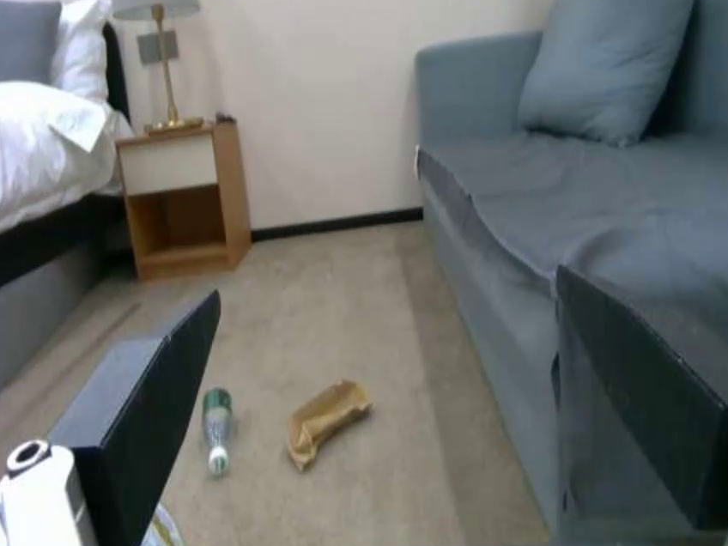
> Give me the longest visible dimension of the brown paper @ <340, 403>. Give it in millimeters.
approximately 171 mm
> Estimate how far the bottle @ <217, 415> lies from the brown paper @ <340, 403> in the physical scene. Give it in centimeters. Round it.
approximately 23 cm
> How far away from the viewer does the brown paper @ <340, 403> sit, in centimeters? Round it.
approximately 81 cm
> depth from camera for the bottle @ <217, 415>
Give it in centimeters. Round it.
approximately 80 cm
